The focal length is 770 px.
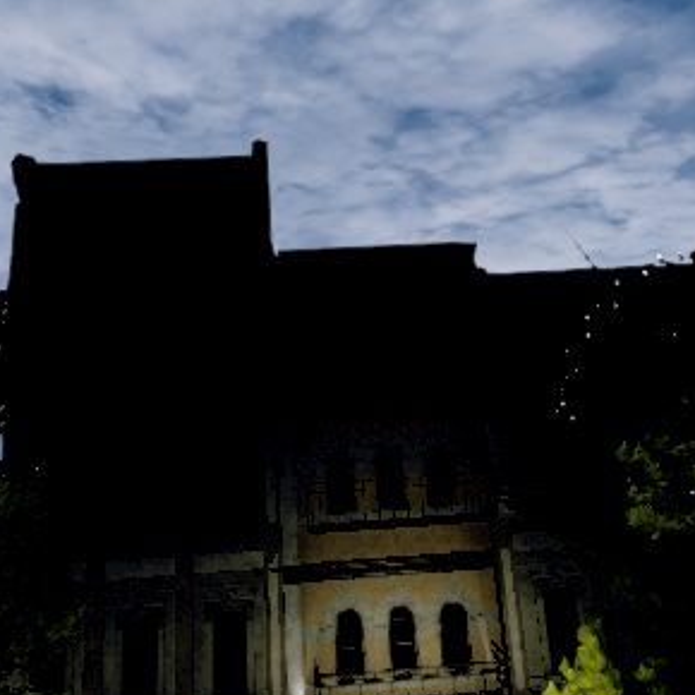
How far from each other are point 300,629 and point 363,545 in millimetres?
1810

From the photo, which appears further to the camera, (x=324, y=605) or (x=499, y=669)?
(x=324, y=605)

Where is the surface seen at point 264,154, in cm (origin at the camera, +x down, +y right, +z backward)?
(-405, -174, -1557)

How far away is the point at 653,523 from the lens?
11.1m

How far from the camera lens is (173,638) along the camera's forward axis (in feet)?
50.1

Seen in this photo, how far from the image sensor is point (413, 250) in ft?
53.0

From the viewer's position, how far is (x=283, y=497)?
15.6m

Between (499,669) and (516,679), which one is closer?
(499,669)

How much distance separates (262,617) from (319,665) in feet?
4.36

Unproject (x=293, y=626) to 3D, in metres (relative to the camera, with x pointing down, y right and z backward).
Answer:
(4.90, -1.00, -15.34)

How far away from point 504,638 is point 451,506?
2.77 m

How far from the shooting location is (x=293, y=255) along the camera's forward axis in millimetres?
15897

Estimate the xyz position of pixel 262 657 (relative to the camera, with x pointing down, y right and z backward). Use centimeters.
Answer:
(543, -156, -1535)

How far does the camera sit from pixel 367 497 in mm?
15832

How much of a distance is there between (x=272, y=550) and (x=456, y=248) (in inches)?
272

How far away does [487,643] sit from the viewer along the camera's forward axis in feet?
51.5

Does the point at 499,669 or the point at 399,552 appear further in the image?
the point at 399,552

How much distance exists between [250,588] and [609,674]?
636 centimetres

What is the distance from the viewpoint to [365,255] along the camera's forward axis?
53.5 feet

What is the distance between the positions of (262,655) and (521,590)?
4.91 m

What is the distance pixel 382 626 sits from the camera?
1557 cm
